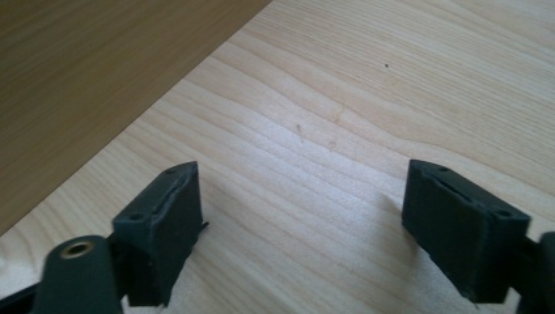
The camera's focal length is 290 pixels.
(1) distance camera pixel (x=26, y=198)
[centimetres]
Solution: 10.2 centimetres
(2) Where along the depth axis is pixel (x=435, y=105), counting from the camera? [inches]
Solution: 5.1 inches
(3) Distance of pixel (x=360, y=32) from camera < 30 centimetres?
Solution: yes
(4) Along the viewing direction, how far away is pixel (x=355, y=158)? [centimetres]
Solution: 11.6 centimetres
